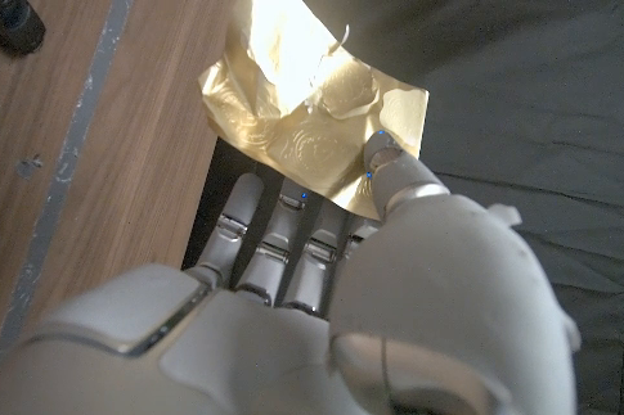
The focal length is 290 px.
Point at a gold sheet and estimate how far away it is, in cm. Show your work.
Pixel: (300, 109)
Edges: (269, 164), (345, 50)
Size in the image = sqrt((345 - 269)^2 + (164 - 50)^2) = 137 px
Real size ≈ 6.3 cm
Distance from the camera = focal length * real size / size in the image = 290 * 6.3 / 137 = 13.3 cm
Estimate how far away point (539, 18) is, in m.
0.604
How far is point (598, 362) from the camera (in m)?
0.537
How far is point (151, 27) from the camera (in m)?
0.328
